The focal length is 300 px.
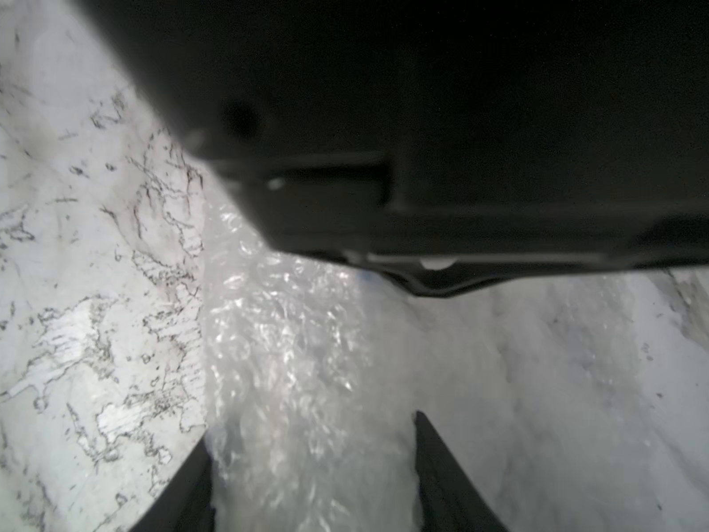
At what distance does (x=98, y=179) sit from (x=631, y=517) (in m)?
0.316

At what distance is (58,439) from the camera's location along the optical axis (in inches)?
4.23

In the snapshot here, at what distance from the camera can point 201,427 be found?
0.406 ft

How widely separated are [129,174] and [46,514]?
136 millimetres

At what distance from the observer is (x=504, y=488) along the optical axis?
0.161 m

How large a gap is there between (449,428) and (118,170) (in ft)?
0.667

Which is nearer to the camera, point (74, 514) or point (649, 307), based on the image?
point (74, 514)

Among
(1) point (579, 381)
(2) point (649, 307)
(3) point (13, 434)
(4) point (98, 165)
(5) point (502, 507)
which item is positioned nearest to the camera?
(3) point (13, 434)

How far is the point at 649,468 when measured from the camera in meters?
0.191

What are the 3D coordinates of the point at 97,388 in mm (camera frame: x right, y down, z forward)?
(-110, 49, 114)

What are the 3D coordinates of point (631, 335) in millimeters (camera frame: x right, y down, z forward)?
(167, 40, 209)

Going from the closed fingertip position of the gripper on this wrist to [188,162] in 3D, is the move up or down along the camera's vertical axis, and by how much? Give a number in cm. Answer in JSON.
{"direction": "up", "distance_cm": 9.8}

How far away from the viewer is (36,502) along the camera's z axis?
10.2cm

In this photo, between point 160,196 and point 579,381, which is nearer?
point 160,196

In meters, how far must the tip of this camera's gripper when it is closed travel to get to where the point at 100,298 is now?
0.110

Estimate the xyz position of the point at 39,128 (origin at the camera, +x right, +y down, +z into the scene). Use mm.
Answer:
(-155, -63, 124)

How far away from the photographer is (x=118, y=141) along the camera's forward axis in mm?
134

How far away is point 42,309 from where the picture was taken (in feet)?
0.368

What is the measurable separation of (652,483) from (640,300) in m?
0.096

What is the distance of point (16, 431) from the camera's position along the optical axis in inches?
4.07

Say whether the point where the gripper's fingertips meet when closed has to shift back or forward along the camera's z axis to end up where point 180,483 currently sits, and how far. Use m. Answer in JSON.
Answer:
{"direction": "back", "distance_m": 0.034}

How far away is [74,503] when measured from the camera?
106 millimetres

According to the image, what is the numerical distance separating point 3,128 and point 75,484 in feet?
0.507

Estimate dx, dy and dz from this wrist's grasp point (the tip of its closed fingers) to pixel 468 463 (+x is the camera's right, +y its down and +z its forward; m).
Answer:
(0.067, 0.042, 0.062)

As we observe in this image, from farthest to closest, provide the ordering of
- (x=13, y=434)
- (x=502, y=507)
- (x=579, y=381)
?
(x=579, y=381) > (x=502, y=507) > (x=13, y=434)

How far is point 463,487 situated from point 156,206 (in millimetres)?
155

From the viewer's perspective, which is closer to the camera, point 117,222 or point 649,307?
point 117,222
